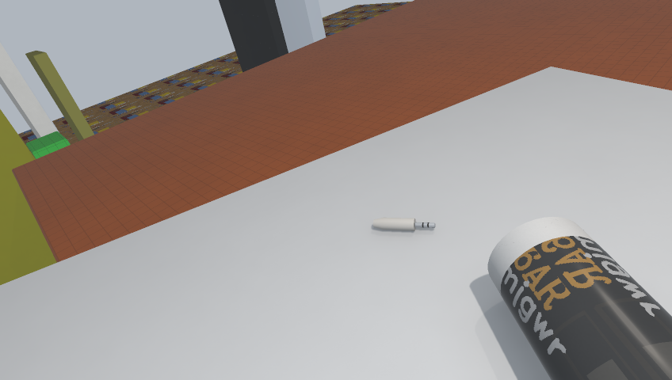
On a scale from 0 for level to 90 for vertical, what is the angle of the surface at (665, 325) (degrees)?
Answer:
about 22 deg
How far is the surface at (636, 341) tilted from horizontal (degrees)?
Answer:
about 10 deg
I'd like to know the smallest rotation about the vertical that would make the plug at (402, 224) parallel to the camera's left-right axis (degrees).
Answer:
about 17 deg
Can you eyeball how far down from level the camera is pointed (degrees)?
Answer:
about 32 deg
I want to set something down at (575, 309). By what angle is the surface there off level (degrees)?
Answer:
about 30 deg
